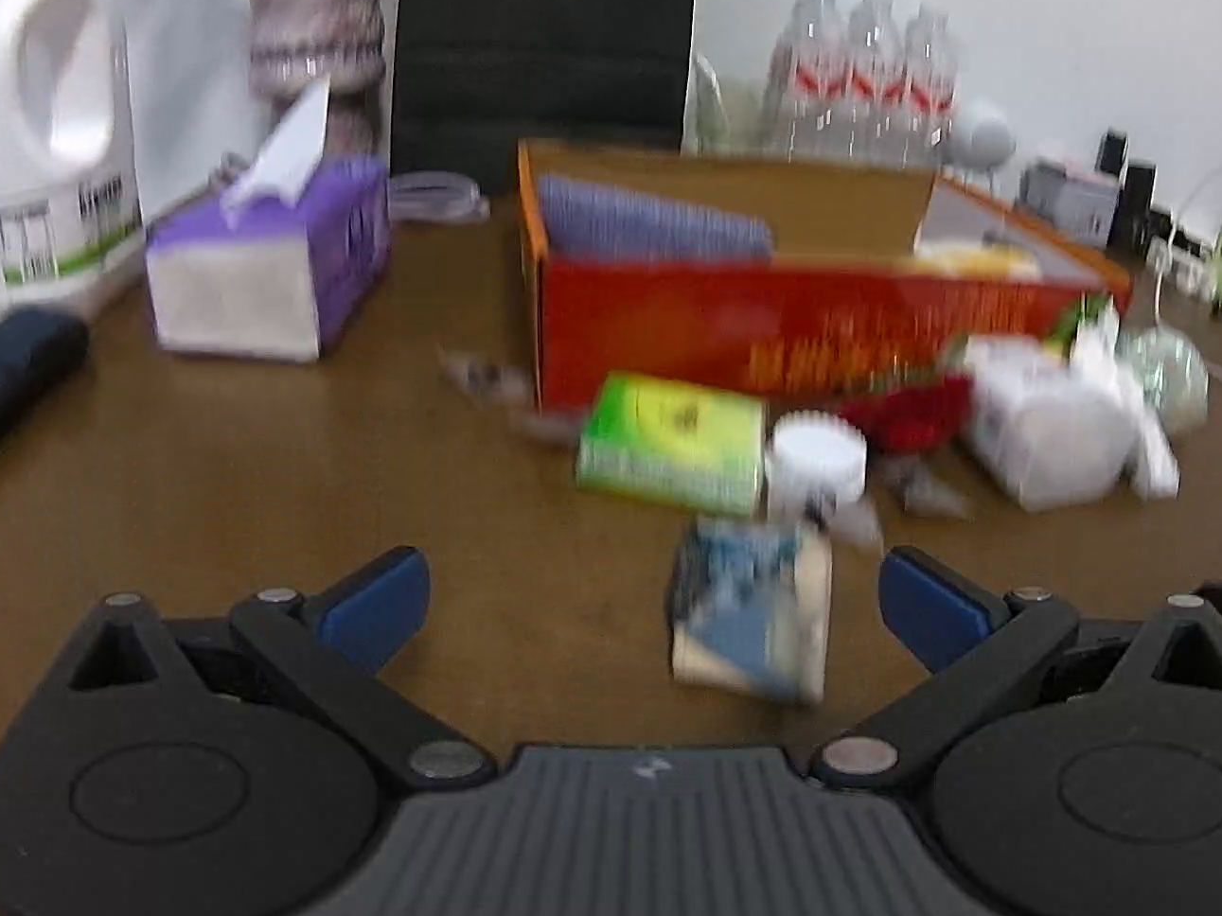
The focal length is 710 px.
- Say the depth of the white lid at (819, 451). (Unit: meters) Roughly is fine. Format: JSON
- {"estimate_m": 0.26}
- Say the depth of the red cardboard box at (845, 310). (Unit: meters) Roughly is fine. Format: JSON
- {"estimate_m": 0.29}
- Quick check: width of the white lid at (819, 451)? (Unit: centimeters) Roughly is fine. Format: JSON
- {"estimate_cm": 4}
